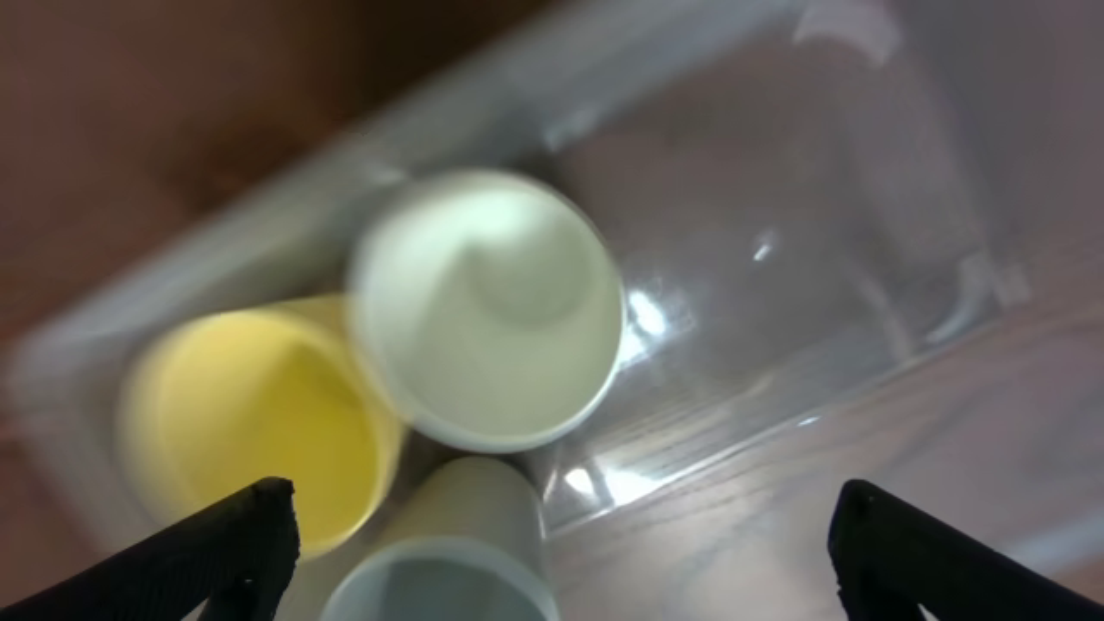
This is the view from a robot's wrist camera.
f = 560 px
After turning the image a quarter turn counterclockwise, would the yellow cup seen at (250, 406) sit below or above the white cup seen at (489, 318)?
Below.

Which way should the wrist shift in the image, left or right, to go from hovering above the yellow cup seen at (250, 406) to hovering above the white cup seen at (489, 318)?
Right.

